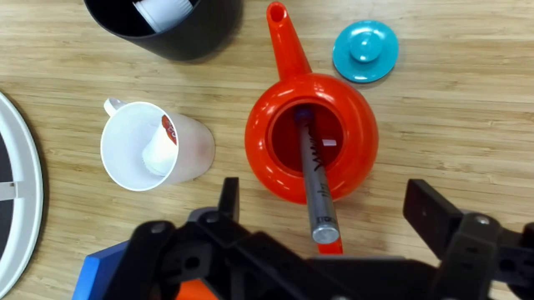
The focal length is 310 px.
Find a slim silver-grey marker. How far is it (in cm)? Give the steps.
Position in the image: (315, 171)
Endpoints: (304, 184), (326, 180)
Apparent size = sqrt((326 - 304)^2 + (184 - 180)^2) = 22 px
Actual size ≈ 1.3 cm
Depth = focal length * actual size / apparent size = 310 * 1.3 / 22 = 18.3 cm
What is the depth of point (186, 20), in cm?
23.8
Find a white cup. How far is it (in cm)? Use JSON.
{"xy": [161, 154], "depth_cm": 27.6}
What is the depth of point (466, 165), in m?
0.26
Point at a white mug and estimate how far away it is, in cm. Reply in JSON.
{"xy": [192, 150], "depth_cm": 26.4}
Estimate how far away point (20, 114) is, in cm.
38.2
